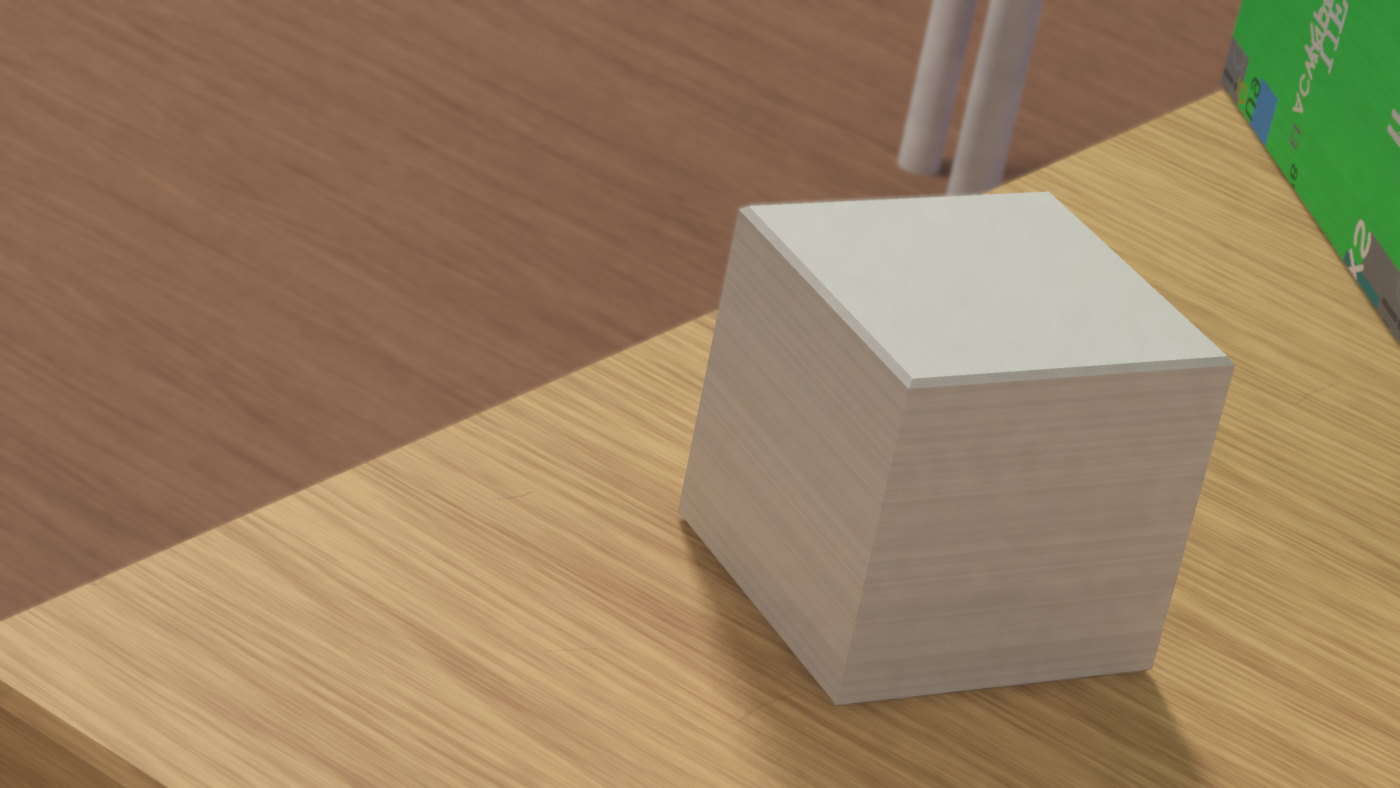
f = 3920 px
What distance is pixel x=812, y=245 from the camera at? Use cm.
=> I'd say 54.3 centimeters.
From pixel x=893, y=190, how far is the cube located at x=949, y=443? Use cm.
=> Estimated: 205.0 centimeters.
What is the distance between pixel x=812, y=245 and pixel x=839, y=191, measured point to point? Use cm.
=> About 200.8 centimeters, straight-line.
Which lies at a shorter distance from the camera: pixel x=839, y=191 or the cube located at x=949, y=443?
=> That's the cube located at x=949, y=443.
